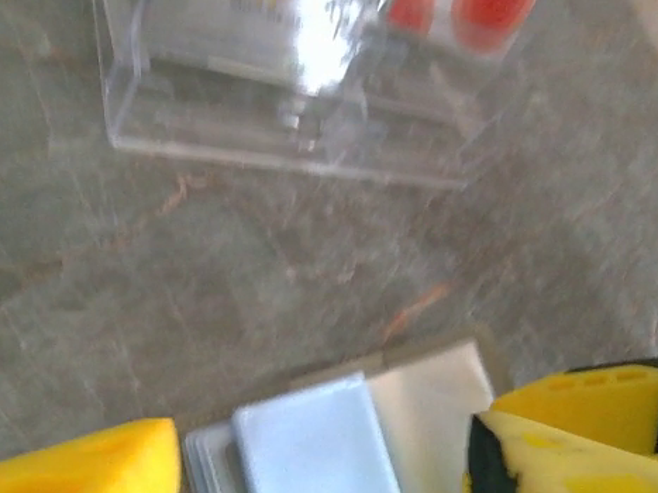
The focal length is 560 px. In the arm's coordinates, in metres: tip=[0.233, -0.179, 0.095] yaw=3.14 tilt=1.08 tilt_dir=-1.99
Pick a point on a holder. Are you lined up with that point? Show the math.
Holder: at (293, 131)
Where the gripper would land if lowered vertically: (137, 480)
Offset right in the picture ≈ 0.048 m
Offset up in the picture ≈ 0.144 m
Picture right, in the arm's axes = (cos(yaw), sin(yaw)) = (cos(3.14), sin(3.14)) = (-1.000, 0.002)
Picture up, in the arm's axes = (-sin(yaw), cos(yaw)) = (-0.002, -1.000)
Move = offset right × picture right + offset up × picture up = 0.048 × (-1.000, 0.002) + 0.144 × (-0.002, -1.000) = (-0.048, -0.144) m
Goal = tip + move = (0.233, -0.179) + (-0.048, -0.144) = (0.185, -0.323) m
Length of the move = √((-0.048)² + (-0.144)²) = 0.152 m
Lined up (within 0.02 m)? 0.152 ≥ 0.02, so no
